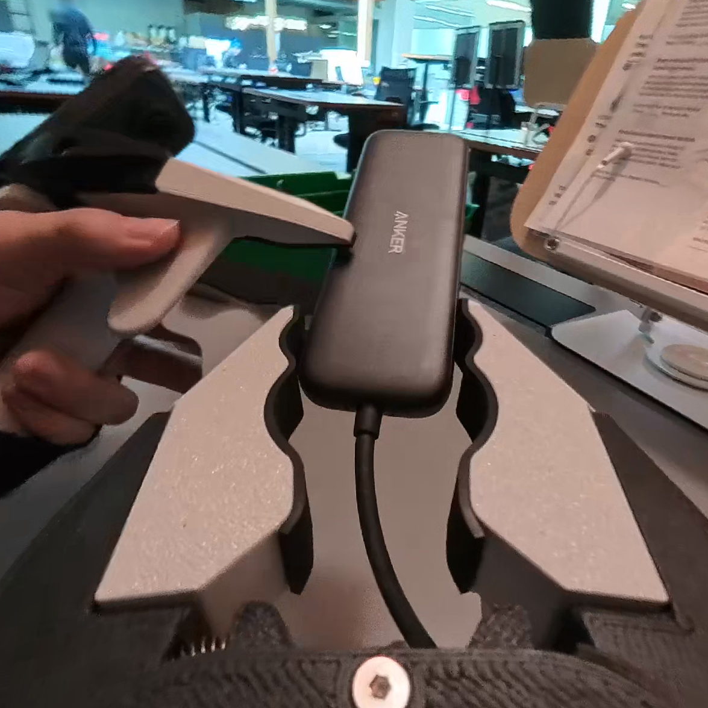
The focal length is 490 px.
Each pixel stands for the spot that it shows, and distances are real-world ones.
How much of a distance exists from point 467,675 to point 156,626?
37mm

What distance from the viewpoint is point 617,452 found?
0.081 metres

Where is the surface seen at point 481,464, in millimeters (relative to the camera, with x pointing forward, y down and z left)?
(80, 18, -21)

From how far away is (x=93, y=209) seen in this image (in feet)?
0.534

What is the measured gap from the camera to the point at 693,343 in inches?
18.08

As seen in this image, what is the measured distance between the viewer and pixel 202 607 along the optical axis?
64 millimetres

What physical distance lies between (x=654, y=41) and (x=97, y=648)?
0.501 meters

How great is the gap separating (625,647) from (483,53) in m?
3.342

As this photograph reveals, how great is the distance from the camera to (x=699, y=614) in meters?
0.058

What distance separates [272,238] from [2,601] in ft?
0.364

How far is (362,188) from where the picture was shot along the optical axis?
0.163 metres

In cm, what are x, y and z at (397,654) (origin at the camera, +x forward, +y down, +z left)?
(5.3, 3.2, -0.5)

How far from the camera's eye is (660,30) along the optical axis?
37.0cm

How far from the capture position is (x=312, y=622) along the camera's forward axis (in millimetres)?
218

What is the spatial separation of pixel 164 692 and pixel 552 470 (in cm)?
6.0

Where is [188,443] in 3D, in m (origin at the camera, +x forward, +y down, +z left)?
(0.086, 0.015, 0.028)

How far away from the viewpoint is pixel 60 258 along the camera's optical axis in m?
0.162
